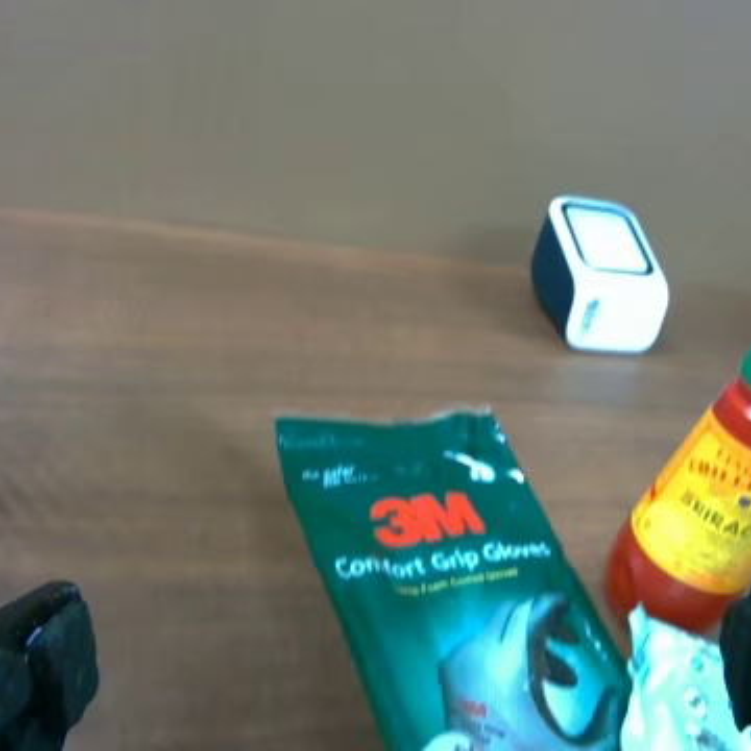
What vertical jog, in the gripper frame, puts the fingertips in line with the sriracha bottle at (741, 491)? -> Move 9.6cm down.
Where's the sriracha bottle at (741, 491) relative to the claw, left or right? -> Right, as far as I can tell.
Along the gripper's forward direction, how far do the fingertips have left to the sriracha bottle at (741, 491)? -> 16.3cm along the approach axis.
